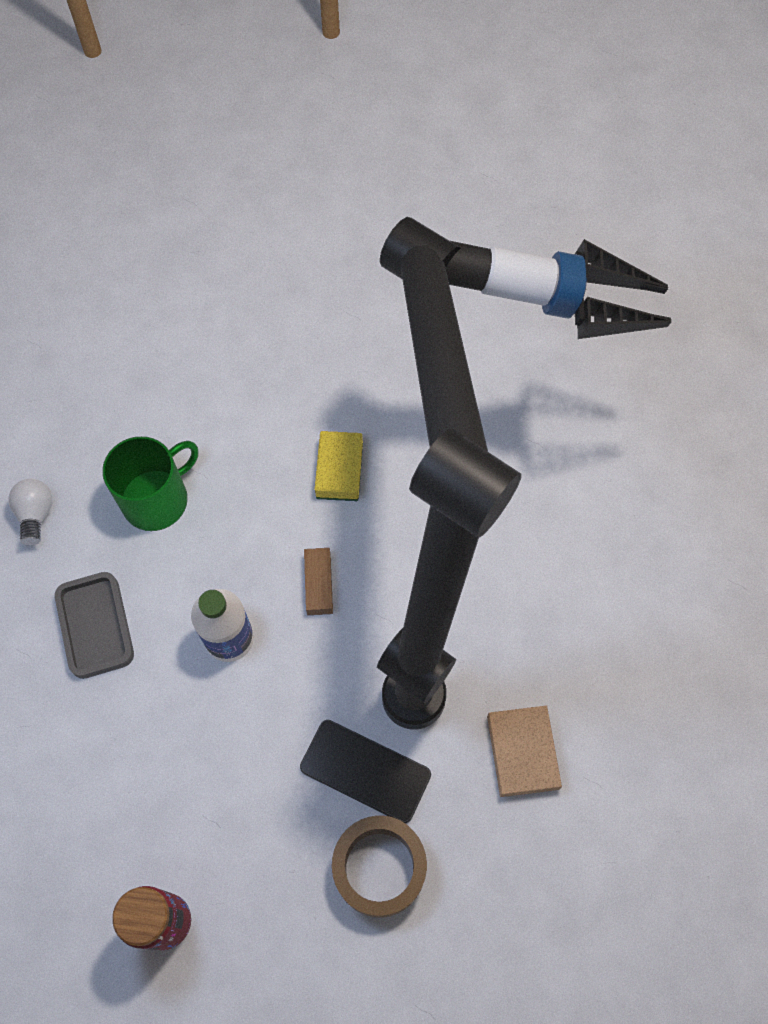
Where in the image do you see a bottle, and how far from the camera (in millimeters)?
[222,625], 1218 millimeters

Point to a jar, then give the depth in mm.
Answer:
(151, 918), 1077 mm

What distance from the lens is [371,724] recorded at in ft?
4.221

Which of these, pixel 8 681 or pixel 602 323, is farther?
pixel 8 681

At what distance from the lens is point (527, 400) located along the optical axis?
1457 mm

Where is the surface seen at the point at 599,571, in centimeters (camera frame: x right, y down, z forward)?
(27.3, 7.5, 136.0)

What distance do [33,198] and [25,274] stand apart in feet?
0.444

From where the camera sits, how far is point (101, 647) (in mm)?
1323

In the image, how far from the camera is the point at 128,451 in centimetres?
134.9

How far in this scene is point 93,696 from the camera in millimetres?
1302

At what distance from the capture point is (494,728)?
1.260m

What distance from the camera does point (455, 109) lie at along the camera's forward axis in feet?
5.438

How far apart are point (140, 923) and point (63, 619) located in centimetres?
40.3

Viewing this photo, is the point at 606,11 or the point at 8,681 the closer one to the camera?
the point at 8,681

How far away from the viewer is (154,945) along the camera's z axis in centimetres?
108.8

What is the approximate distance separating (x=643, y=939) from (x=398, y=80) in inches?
50.24

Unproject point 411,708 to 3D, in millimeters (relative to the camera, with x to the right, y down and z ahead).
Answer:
(32, 228, 1248)

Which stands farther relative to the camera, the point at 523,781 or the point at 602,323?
the point at 523,781

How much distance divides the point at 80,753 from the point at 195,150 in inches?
35.80
